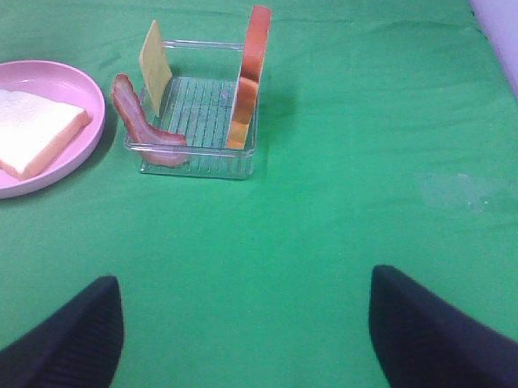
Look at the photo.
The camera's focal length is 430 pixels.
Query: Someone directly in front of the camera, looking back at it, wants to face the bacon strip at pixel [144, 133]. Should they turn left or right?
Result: right
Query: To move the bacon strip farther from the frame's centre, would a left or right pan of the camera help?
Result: right
